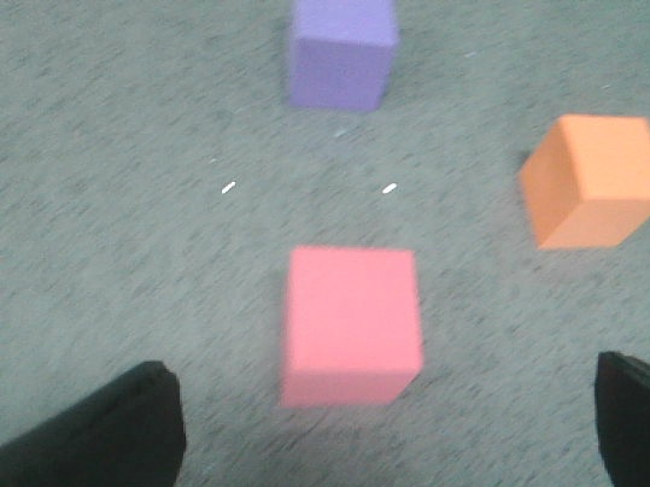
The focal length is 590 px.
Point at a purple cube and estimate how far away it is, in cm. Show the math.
Location: (344, 41)
Opposite edges: (290, 55), (393, 55)
Span in the image = 393 - 290 = 103 px
True span ~ 6.4 cm
Depth = focal length * true span / span in the image = 590 * 6.4 / 103 = 36.7 cm
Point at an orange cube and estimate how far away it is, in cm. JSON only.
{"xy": [593, 181], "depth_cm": 34.5}
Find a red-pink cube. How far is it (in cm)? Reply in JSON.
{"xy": [352, 324], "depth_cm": 27.0}
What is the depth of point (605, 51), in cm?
50.0
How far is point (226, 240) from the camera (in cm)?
34.3
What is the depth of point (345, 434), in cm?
30.7
